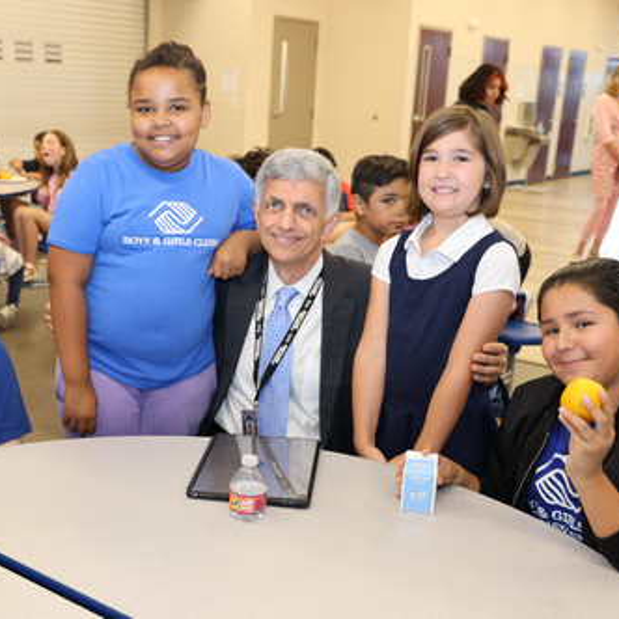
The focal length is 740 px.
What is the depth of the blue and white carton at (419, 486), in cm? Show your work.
Opposite edges: (420, 452), (415, 512)
Real span ≈ 12.0 cm
Apparent span = sqrt((420 - 415)^2 + (512 - 452)^2) = 60 px
Depth = focal length * real span / apparent span = 740 * 12.0 / 60 = 148.0 cm
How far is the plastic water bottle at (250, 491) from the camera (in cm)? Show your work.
Opposite edges: (248, 453), (248, 521)
Real span ≈ 13.1 cm
Apparent span = 521 - 453 = 68 px
Depth = focal length * real span / apparent span = 740 * 13.1 / 68 = 142.6 cm
